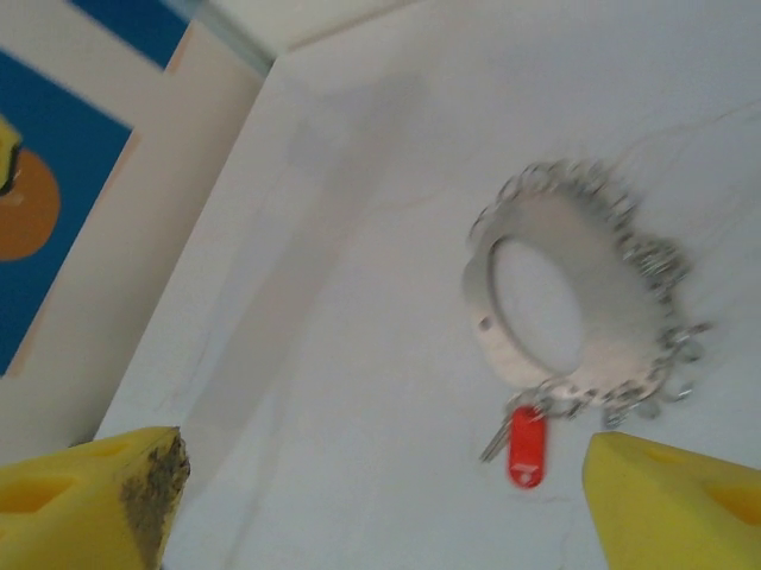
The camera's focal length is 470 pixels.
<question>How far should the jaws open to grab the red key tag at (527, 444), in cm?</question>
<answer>2.1</answer>
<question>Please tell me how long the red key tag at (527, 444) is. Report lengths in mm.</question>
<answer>47</answer>
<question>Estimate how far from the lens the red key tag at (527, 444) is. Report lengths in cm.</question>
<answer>28.4</answer>
